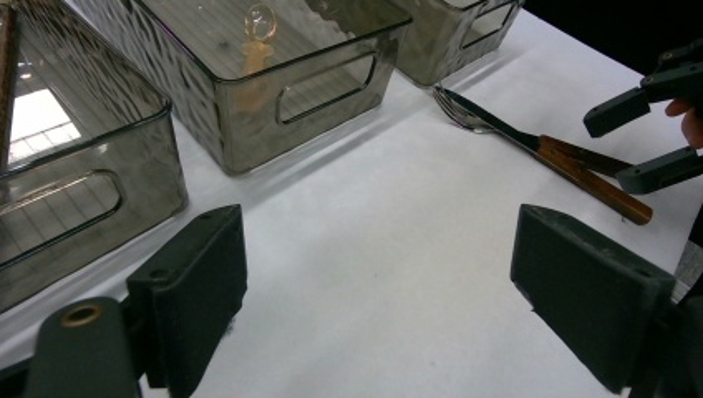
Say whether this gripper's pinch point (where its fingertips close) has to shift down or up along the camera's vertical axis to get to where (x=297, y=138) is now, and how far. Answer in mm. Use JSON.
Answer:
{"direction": "up", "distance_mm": 50}

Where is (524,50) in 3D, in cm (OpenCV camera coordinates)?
(20.2, -17.4, 41.7)

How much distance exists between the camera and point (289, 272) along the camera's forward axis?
205 millimetres

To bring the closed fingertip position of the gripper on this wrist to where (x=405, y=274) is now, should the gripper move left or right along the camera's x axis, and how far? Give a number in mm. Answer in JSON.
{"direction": "right", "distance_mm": 23}

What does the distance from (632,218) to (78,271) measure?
37.6cm

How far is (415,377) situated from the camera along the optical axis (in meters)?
0.185

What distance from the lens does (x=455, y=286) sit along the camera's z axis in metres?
0.220

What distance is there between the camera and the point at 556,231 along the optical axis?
0.081 m

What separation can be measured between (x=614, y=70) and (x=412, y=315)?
1.408 ft

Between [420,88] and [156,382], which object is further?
[420,88]

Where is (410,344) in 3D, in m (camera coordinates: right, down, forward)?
(0.032, 0.078, 0.194)

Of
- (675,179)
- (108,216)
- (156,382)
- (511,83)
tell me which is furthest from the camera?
(511,83)

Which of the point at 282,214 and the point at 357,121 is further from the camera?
the point at 357,121

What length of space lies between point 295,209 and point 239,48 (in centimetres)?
17.2

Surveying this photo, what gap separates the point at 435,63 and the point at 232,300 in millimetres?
287

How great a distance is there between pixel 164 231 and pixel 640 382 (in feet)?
0.695

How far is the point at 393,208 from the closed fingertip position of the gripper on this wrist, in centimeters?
13.5

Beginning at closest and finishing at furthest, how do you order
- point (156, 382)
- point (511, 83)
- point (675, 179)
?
point (156, 382)
point (675, 179)
point (511, 83)

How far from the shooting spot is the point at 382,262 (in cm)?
22.0

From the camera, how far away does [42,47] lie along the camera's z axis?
10.49 inches

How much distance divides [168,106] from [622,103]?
30.1 cm

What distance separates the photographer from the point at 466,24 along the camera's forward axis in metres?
0.297

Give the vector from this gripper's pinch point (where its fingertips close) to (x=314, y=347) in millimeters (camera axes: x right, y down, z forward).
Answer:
(-29, 68, 70)

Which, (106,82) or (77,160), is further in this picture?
(106,82)

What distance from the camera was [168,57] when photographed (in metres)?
0.208

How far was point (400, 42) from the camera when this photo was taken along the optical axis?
0.255 meters

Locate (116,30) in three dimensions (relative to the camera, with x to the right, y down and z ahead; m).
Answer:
(-0.169, -0.121, 0.256)
